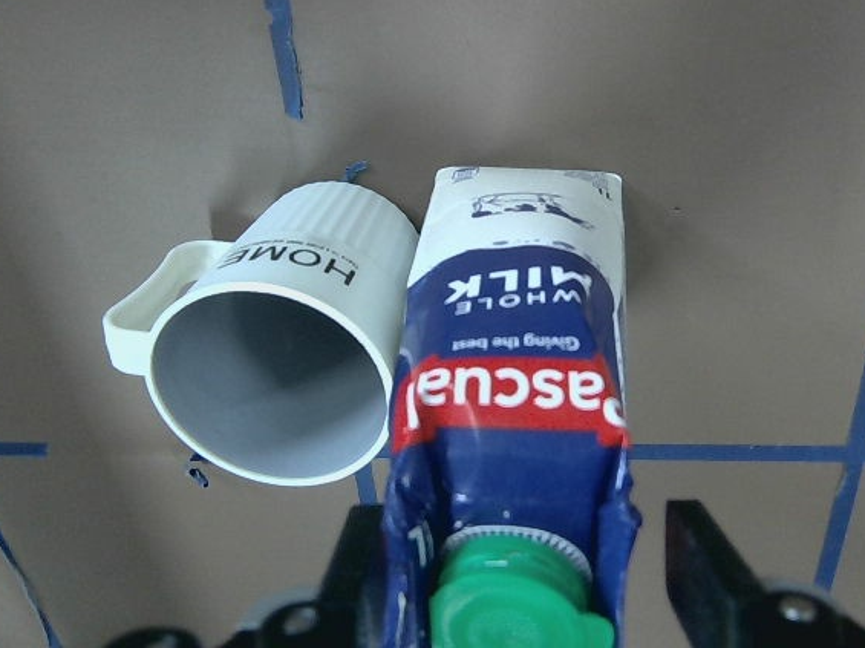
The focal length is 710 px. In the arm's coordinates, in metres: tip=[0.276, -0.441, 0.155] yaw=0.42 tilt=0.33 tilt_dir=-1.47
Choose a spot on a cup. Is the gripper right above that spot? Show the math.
Cup: at (262, 340)
Spot straight below the gripper: (537, 257)
Gap right in the picture ≈ -0.115 m
Gap up in the picture ≈ -0.026 m
Picture right, in the arm's axes = (cos(yaw), sin(yaw)) = (cos(0.42), sin(0.42)) = (0.913, 0.408)
Picture up, in the arm's axes = (-sin(yaw), cos(yaw)) = (-0.408, 0.913)
Move = gap right · picture right + gap up · picture up = -0.115 · (0.913, 0.408) + (-0.026) · (-0.408, 0.913) = (-0.094, -0.071) m
Target = tip + move = (0.276, -0.441) + (-0.094, -0.071) = (0.182, -0.512) m
Length of the move = √((-0.094)² + (-0.071)²) = 0.118 m
Lined up (within 0.02 m)? 0.118 ≥ 0.02, so no
